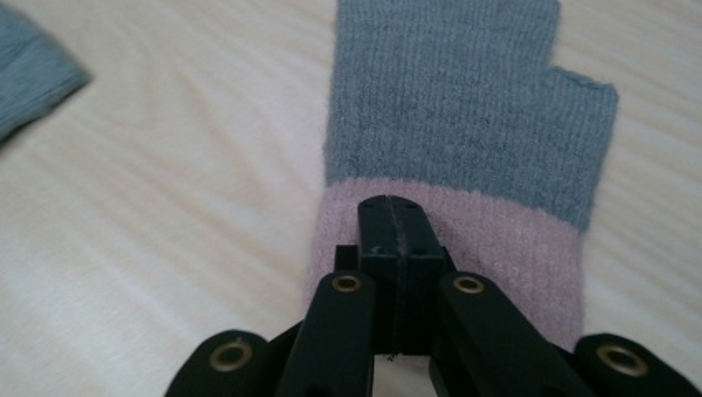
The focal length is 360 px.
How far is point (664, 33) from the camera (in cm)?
15.3
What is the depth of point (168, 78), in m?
0.149
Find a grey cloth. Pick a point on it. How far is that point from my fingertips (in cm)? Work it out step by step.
Where the fingertips would meet: pixel (378, 219), depth ~ 11.2 cm
Grey cloth: pixel (457, 114), depth ~ 13.5 cm
Forward = object depth - fingertip depth = 13.5 - 11.2 = 2.3 cm
Right of the fingertips ~ 3.1 cm
Down from the fingertips ~ -3.8 cm
Distance = sqrt(forward**2 + right**2 + down**2) = sqrt(2.3**2 + 3.1**2 + (-3.8)**2) = 5.4 cm
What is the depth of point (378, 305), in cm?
7.7
